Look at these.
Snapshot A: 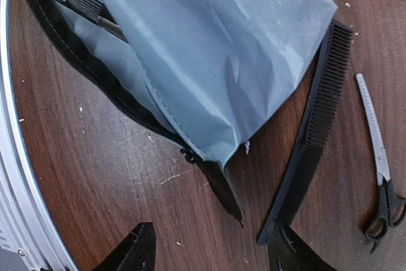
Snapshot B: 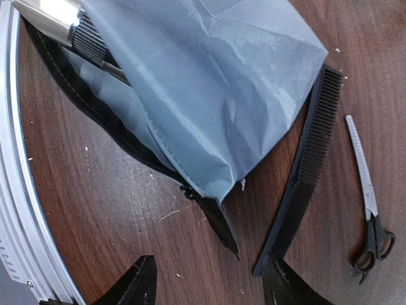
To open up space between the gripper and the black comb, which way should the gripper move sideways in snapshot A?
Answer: Left.
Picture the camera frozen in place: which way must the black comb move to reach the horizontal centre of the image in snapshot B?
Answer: Left.
